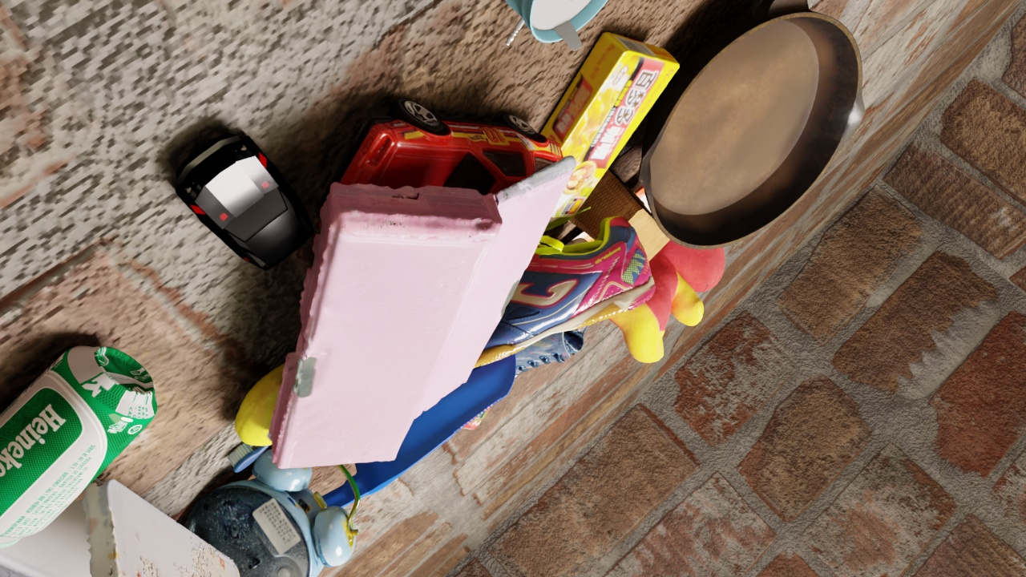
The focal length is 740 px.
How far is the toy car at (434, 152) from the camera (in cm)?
45.6
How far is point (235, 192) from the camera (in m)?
0.34
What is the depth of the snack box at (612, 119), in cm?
56.3
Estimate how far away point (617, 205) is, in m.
0.68
